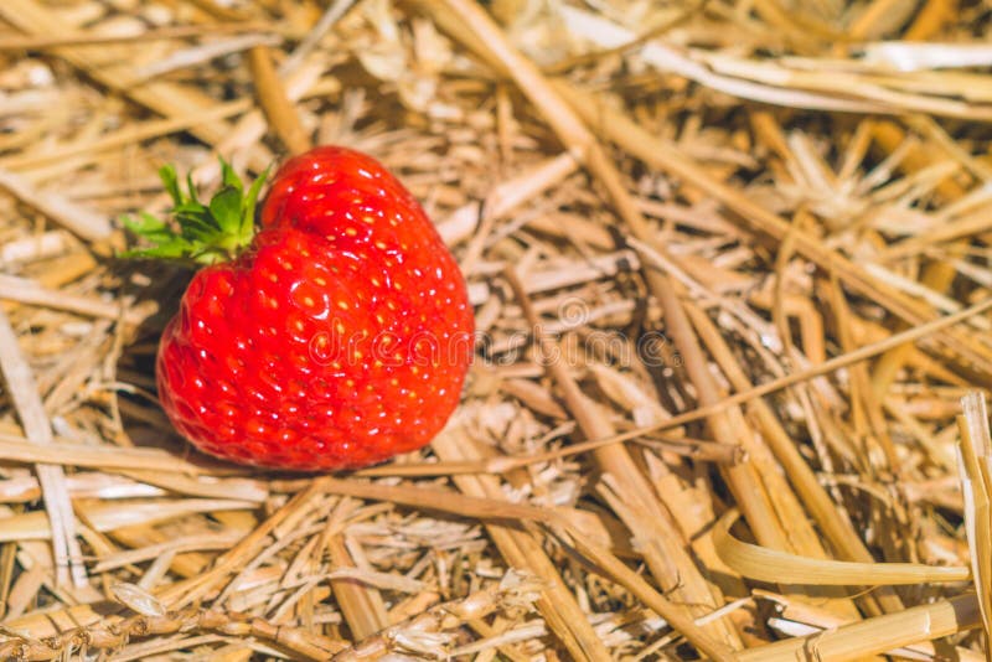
the strawberry stem camera depth	6.1 in
the dried grass blade at pixel (820,567) camera depth	5.9 in
the spot at (584,278) camera depth	7.4 in
the strawberry at pixel (310,319) camera depth	5.9 in
the spot at (438,322) camera depth	6.2 in
